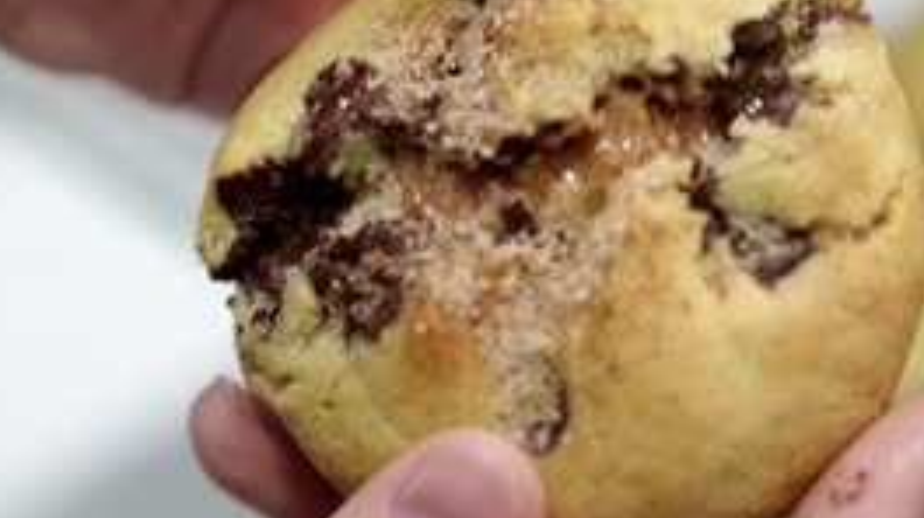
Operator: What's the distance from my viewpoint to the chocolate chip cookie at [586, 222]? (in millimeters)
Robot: Approx. 345 mm.
